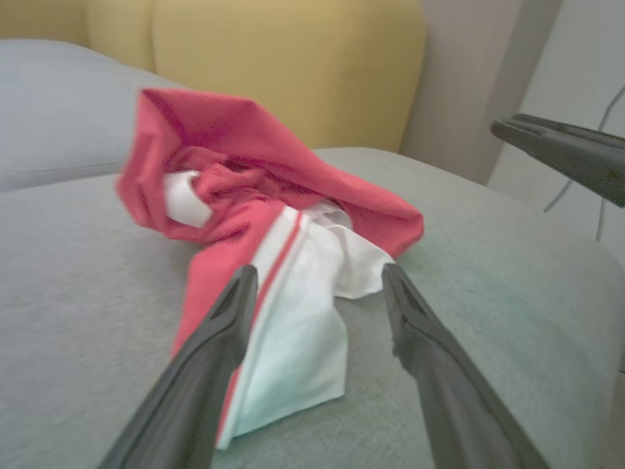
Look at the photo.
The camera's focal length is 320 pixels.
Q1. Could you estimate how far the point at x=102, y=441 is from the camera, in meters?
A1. Around 0.126 meters

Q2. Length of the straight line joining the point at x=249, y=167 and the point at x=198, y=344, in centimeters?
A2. Around 16.4 centimeters

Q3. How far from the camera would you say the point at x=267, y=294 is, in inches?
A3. Around 5.8 inches

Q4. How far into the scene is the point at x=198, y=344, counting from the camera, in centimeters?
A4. Around 7.3 centimeters

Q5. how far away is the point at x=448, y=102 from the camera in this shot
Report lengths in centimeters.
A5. Around 83.7 centimeters

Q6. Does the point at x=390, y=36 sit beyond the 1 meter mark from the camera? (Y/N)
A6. N

